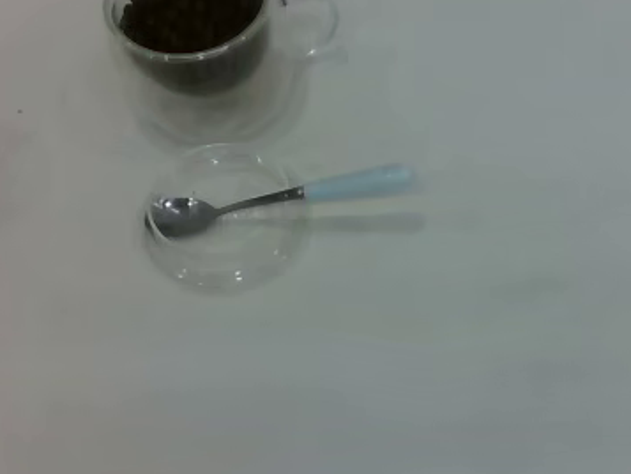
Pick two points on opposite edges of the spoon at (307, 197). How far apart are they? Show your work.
Actual span ≈ 14.1 cm
Endpoints: (149, 221), (413, 181)
Span in pixels = sqrt((413 - 149)^2 + (221 - 181)^2) = 267 px
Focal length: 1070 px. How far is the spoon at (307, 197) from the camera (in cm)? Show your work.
Depth = focal length * actual span / span in pixels = 1070 * 14.1 / 267 = 56.5 cm
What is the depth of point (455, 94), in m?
0.615
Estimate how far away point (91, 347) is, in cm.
53.5
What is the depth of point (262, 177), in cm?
58.7
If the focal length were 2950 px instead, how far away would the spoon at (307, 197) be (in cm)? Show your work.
Depth = focal length * actual span / span in pixels = 2950 * 14.1 / 267 = 155.8 cm
